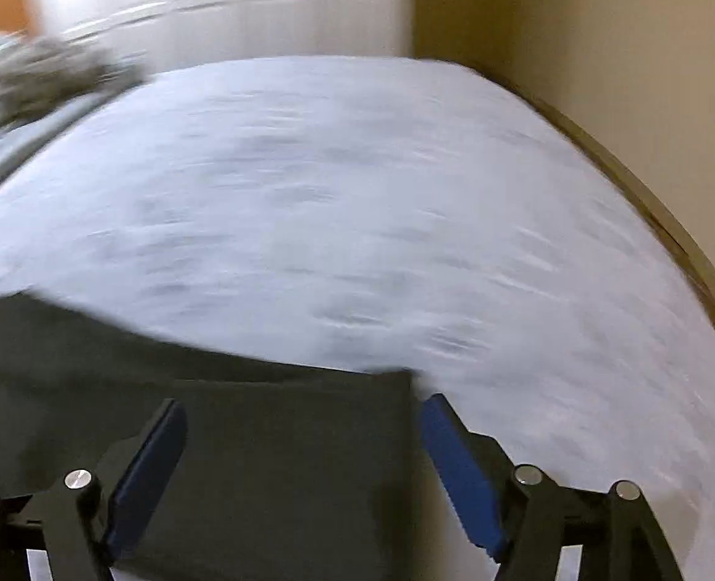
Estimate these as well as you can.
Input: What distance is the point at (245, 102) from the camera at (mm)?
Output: 761 millimetres
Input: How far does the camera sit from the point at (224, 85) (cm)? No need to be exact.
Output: 92 centimetres
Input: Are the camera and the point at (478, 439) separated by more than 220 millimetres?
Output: No
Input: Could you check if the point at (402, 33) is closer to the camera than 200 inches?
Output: Yes
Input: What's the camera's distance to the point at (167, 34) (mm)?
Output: 1636 millimetres
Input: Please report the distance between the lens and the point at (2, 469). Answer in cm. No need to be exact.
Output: 16 centimetres
